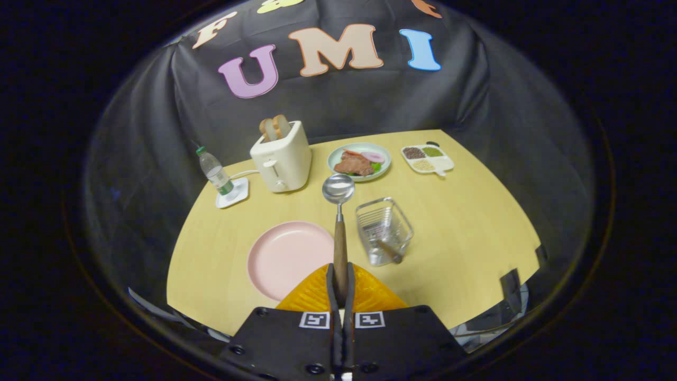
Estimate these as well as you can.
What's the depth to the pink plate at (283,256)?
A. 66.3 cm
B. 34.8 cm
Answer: B.
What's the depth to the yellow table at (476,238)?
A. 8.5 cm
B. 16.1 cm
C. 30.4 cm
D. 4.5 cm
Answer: C.
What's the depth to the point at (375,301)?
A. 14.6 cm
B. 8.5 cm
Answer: B.
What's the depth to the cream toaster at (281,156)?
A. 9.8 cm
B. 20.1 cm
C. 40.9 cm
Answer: C.
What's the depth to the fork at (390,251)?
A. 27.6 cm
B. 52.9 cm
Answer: A.
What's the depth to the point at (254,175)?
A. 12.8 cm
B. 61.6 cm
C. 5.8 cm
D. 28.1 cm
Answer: B.
